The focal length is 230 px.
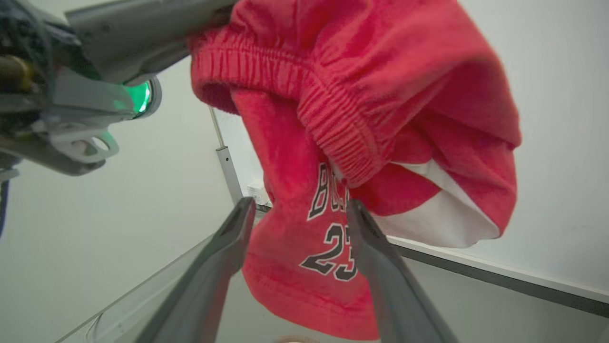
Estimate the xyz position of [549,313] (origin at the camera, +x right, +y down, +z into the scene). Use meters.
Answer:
(0.573, 0.284, 0.494)

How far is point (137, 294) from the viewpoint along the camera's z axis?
69.0cm

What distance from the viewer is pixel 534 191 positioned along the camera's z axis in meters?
0.47

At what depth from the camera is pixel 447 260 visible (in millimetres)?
688

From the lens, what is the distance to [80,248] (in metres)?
0.57

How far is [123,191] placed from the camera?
2.065 feet

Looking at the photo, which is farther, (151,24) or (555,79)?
(555,79)

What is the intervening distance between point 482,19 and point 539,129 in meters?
0.24

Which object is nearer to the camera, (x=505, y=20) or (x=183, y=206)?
(x=505, y=20)

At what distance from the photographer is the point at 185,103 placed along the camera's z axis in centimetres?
72.2

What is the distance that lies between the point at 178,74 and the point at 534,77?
0.86 metres

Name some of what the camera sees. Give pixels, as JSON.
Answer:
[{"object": "hanging red cloth", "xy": [305, 248]}]

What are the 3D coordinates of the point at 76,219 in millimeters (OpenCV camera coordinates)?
(-554, 73, 554)

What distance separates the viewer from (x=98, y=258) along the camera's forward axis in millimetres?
605

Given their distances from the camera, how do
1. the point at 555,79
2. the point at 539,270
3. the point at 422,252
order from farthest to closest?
the point at 422,252 → the point at 539,270 → the point at 555,79

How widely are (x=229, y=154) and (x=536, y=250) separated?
938 millimetres

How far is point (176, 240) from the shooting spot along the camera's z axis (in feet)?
2.47

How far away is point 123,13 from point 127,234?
2.421 ft
